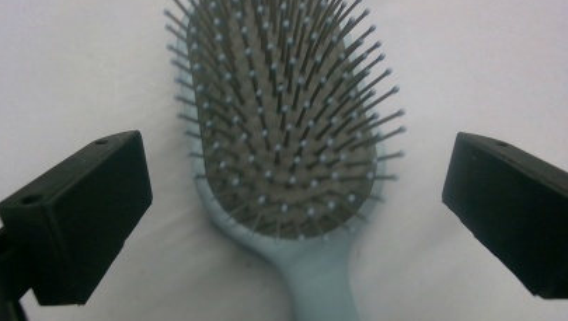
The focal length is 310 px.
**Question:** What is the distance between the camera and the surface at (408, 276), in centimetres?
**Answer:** 12.0 cm

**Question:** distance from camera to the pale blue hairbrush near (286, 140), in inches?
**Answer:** 4.2 in

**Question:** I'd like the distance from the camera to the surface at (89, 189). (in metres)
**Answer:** 0.064 m

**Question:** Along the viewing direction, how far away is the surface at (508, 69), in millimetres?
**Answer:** 148 mm

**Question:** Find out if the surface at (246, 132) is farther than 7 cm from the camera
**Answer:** Yes

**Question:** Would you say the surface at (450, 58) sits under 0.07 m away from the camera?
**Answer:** No

